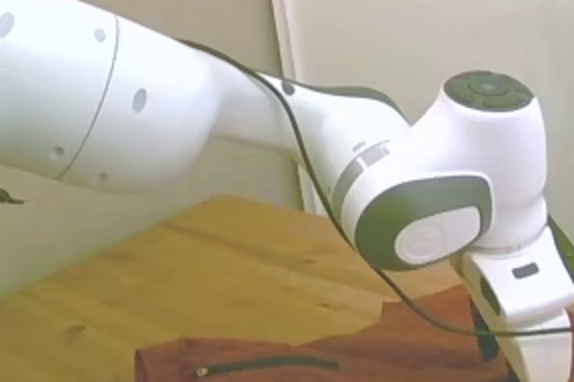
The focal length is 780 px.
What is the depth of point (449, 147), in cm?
57.6
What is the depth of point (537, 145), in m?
0.594
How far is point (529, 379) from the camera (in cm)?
63.1
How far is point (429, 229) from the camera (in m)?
0.570
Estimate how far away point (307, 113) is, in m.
0.641
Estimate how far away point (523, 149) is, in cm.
58.6
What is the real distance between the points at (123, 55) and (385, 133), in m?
0.240
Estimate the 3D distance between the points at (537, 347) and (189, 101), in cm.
34.7
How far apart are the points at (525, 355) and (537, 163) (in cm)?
15.4
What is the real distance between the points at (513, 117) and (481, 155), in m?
0.036
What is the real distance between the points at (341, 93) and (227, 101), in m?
0.128
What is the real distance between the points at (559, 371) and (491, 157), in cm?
19.4
